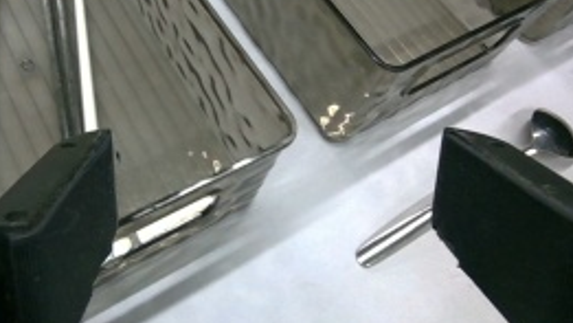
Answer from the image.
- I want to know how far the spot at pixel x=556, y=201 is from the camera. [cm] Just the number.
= 7
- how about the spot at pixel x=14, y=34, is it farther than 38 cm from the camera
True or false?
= False.
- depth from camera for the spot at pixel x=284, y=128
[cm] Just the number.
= 19
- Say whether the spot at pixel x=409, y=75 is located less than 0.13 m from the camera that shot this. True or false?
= False.
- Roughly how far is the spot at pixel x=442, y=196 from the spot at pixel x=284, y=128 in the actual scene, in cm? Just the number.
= 10
